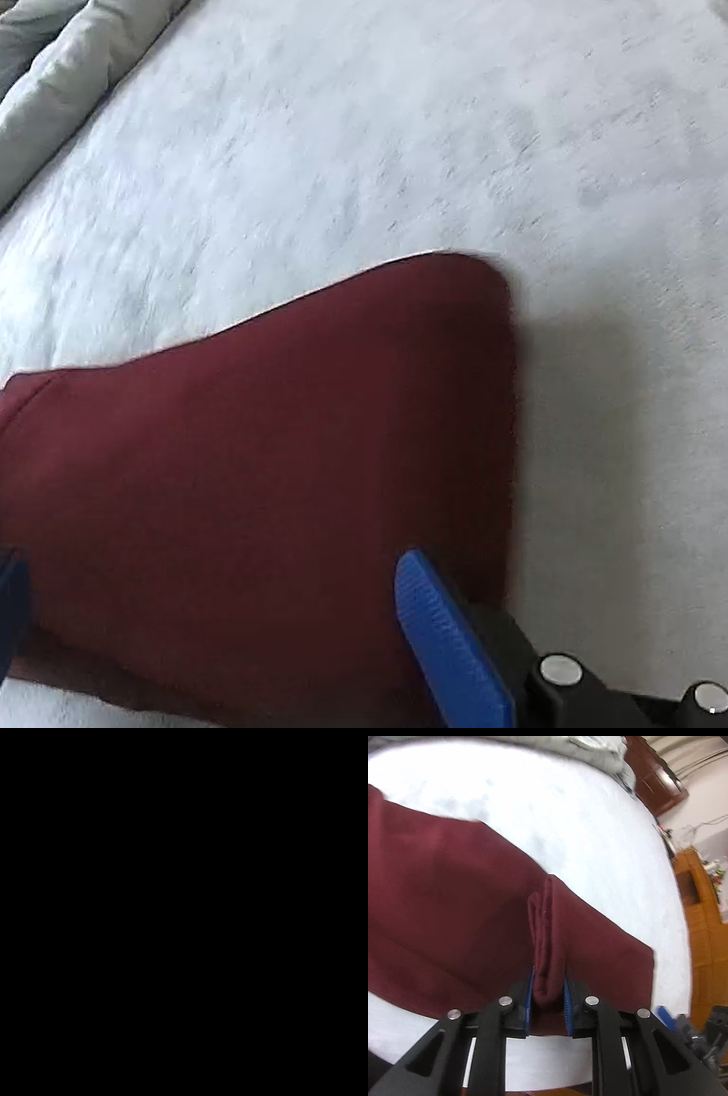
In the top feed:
The estimated depth of the bed at pixel 589,70 from the camera is 276 millimeters.
In the depth comparison of the surface at 497,121 and the surface at 704,266, the closer one is the surface at 704,266.
From where the picture was taken, the surface at 517,646 is about 87 millimeters away.
